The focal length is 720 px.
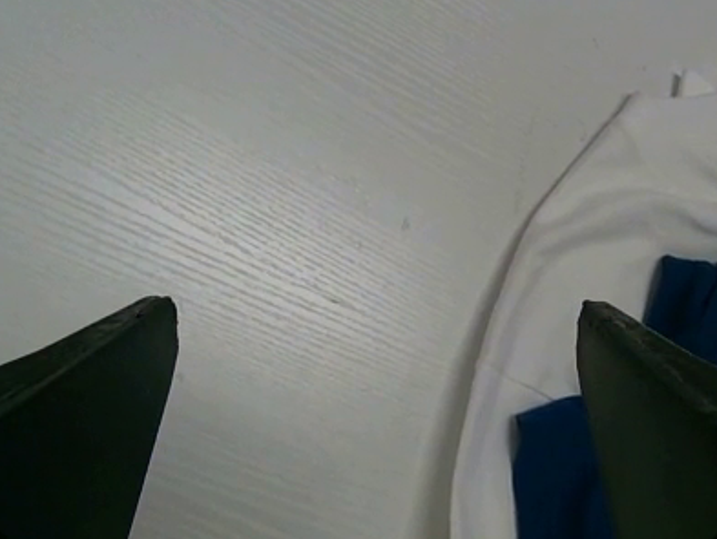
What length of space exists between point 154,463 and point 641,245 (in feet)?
0.894

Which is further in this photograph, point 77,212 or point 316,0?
point 316,0

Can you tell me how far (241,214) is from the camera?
1.043ft

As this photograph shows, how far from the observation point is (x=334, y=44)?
0.341 metres

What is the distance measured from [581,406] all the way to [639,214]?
114mm

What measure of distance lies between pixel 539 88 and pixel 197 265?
0.204 m

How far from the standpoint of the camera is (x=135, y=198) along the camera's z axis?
30.4 centimetres

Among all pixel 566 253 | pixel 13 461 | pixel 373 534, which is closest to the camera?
pixel 13 461

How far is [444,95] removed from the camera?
14.11 inches

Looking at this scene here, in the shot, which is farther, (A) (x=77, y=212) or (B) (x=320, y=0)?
(B) (x=320, y=0)

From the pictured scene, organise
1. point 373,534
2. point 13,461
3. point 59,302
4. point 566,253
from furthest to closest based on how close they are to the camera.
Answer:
point 566,253 > point 373,534 > point 59,302 > point 13,461

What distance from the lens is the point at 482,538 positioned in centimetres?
34.1

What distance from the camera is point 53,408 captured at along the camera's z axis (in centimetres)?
10.3

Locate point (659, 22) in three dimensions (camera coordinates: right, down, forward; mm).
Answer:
(181, -148, 413)

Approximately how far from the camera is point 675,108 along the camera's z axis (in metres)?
0.404

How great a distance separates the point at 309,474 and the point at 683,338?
211mm

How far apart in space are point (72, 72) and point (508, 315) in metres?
0.228

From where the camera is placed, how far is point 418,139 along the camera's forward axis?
351 mm

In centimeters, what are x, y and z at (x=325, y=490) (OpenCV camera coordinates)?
(-1.4, 9.6, 31.8)

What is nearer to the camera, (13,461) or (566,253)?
(13,461)

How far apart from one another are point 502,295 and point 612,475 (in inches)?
9.26

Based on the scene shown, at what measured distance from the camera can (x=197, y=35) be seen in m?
0.319

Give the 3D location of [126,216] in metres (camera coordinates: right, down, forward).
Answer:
(-0.096, -0.022, 0.302)
